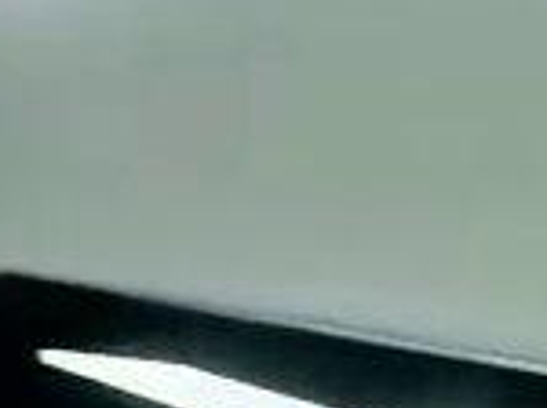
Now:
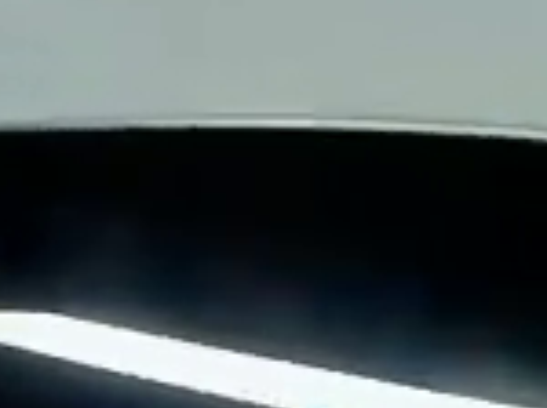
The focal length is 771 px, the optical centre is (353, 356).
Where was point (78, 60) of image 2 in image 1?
[160, 165]
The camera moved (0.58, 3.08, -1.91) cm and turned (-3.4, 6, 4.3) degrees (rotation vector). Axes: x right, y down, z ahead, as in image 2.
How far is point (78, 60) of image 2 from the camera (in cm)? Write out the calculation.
Same point in image 1: (160, 165)
Lens distortion: too large to triangulate
Depth ≈ 21.0 cm
